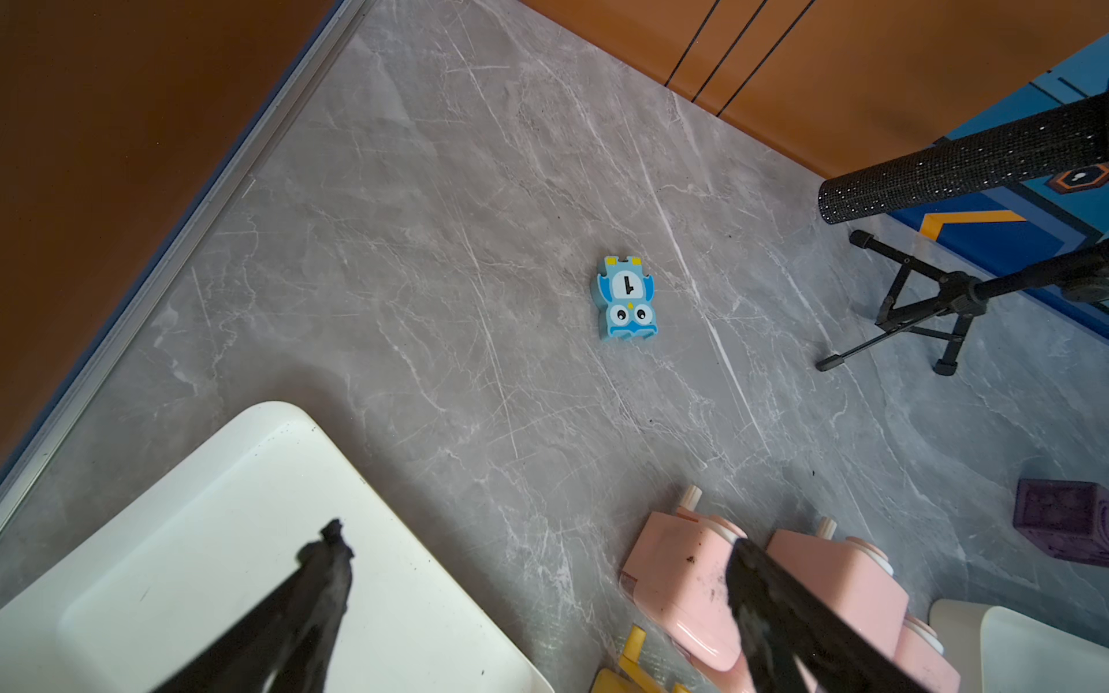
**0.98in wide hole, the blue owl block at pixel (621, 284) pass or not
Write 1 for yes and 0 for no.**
0

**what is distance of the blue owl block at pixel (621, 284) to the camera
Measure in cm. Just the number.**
34.3

